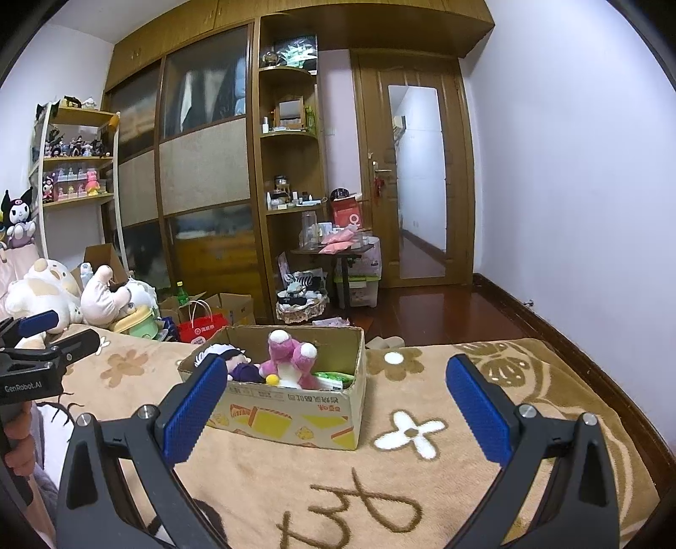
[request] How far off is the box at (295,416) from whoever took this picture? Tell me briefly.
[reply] Looks like 27.7 centimetres.
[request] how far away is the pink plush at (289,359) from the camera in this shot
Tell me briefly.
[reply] About 30.9 centimetres from the camera.
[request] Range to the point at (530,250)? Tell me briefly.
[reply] Roughly 126.4 centimetres.
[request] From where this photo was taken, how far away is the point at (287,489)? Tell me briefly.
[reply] Close to 23.0 centimetres.
